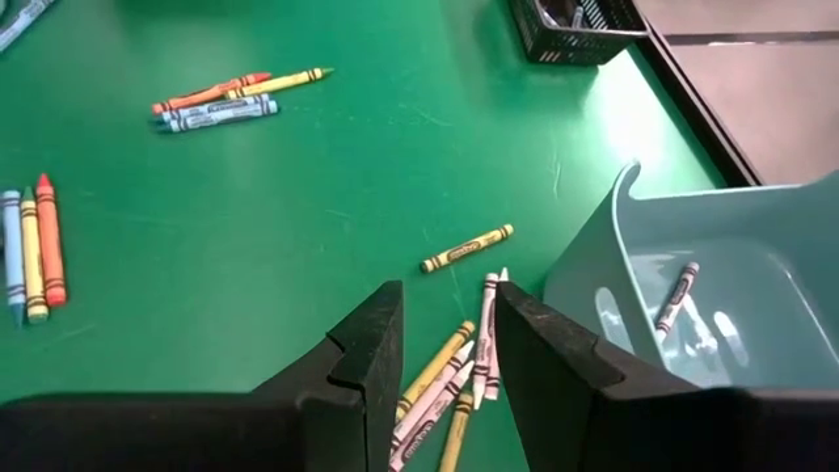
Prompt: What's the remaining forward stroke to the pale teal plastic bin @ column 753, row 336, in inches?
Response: I'd say 7.4 in.

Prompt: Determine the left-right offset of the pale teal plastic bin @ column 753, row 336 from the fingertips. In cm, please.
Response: 25.4 cm to the right, more or less.

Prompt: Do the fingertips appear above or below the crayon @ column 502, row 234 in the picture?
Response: The fingertips appear below the crayon @ column 502, row 234 in the picture.

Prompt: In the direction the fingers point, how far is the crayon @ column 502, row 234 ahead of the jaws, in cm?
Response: 21.0 cm forward.

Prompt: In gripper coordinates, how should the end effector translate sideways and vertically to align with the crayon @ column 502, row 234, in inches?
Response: In the gripper frame, pointing the fingers straight at the crayon @ column 502, row 234 calls for a shift of 2.1 in to the right and 2.3 in down.

